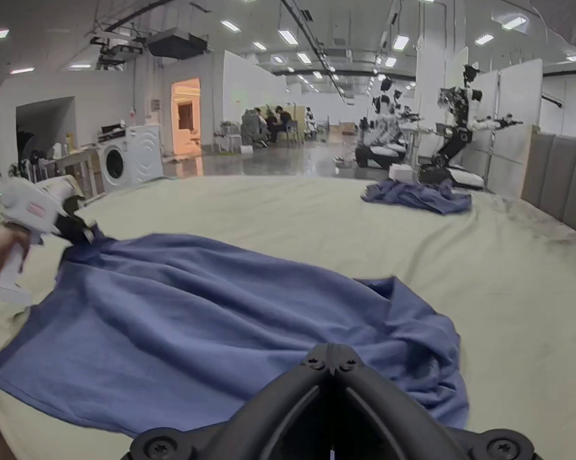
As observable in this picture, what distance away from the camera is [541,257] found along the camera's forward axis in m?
0.357

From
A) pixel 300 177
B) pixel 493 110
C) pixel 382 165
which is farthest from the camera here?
pixel 382 165

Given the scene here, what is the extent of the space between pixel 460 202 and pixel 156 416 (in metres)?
0.853

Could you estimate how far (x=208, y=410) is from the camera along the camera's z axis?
0.175 m

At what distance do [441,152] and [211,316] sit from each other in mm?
2779

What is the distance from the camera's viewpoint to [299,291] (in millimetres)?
313

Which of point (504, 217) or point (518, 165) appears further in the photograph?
point (518, 165)

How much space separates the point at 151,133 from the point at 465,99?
3.484 m

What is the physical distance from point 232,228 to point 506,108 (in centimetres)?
347.5

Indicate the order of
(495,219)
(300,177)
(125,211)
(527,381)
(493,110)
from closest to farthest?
(527,381) < (495,219) < (125,211) < (300,177) < (493,110)

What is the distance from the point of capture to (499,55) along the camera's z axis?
4.654 metres

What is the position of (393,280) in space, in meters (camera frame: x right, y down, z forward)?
(0.124, 0.060, 0.273)

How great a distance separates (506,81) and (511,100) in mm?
325

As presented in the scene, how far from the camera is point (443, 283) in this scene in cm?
32.5

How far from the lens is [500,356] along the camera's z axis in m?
0.184

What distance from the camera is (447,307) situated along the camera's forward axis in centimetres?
27.5

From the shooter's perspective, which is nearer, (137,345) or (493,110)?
(137,345)

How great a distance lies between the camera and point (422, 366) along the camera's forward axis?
0.175 metres

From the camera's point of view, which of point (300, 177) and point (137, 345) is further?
point (300, 177)

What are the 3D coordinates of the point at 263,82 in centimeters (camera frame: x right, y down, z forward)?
(-94.7, -473.7, 722.1)

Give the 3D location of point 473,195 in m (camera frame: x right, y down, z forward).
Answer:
(0.729, -0.150, 0.803)

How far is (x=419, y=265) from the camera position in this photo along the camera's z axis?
0.377 meters

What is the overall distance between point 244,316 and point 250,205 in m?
0.466
